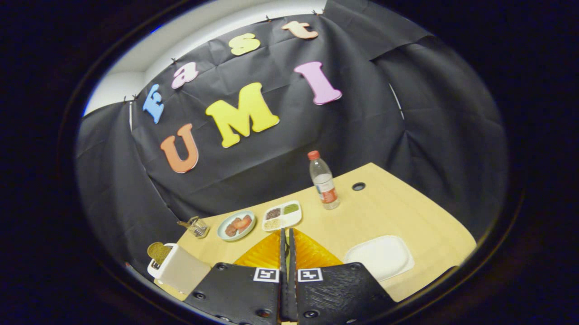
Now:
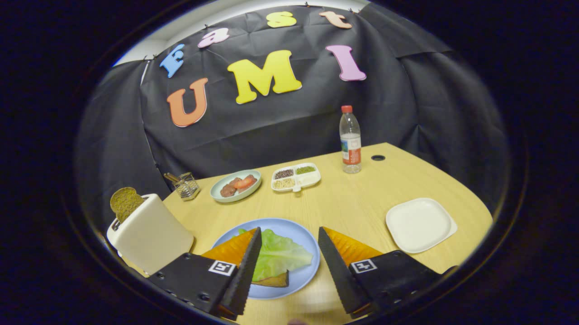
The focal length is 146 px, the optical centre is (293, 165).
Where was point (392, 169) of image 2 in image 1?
[369, 200]
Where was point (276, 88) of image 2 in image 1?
[255, 127]
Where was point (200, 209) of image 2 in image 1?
[211, 245]
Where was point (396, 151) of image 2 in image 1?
[379, 175]
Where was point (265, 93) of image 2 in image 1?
[246, 134]
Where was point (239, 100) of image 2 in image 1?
[224, 144]
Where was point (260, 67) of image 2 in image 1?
[235, 106]
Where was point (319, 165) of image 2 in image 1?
[303, 202]
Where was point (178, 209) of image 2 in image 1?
[195, 246]
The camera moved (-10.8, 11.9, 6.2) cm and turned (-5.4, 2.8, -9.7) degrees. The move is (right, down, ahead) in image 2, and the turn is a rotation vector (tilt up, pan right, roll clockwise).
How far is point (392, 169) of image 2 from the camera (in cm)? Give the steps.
Match in image 1: (369, 200)
Lens distortion: too large to triangulate
Estimated depth ≈ 39.6 cm
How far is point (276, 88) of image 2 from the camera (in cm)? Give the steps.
Match in image 1: (255, 127)
Lens distortion: too large to triangulate
Estimated depth ≈ 65.6 cm
